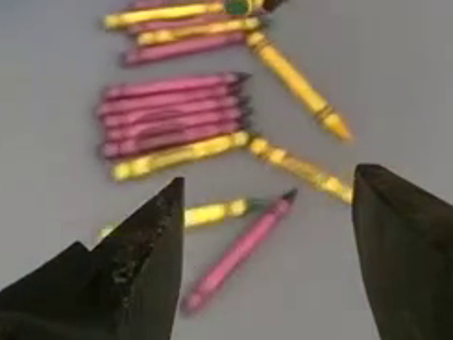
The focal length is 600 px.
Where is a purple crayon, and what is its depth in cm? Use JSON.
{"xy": [278, 211], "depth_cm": 32.6}
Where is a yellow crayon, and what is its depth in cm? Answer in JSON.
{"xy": [265, 50], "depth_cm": 38.5}
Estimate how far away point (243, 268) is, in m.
0.31
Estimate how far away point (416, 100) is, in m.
0.39
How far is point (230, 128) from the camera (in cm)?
34.9
